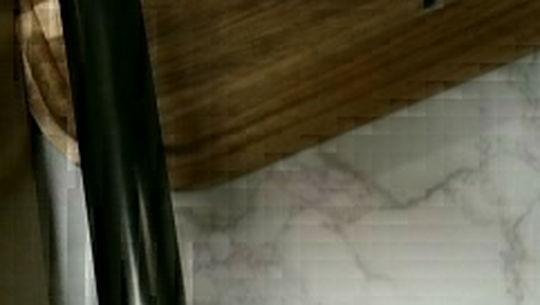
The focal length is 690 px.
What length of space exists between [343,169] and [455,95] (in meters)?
0.049

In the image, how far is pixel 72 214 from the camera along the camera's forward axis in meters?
0.262

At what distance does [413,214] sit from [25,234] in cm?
13.4

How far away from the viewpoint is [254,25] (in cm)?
24.9

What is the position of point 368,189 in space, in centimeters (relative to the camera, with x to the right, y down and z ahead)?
(3.6, 1.3, 25.2)

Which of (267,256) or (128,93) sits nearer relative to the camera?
(128,93)

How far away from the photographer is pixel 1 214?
222mm

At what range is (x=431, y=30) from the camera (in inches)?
9.51

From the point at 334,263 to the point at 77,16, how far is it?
0.414ft

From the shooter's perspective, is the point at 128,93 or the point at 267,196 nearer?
the point at 128,93

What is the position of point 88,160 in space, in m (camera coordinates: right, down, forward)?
(-0.047, 0.002, 0.182)

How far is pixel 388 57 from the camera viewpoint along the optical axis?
0.796ft

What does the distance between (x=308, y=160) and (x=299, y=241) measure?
30 millimetres

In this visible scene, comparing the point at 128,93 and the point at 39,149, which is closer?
the point at 128,93

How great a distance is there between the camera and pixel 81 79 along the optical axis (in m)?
0.183

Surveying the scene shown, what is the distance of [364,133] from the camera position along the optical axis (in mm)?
254

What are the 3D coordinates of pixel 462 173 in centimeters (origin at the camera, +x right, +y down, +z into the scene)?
(6.9, 0.8, 24.8)

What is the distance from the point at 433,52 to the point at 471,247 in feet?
0.230

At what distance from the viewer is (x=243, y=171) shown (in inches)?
9.96

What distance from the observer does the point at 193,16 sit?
252 millimetres
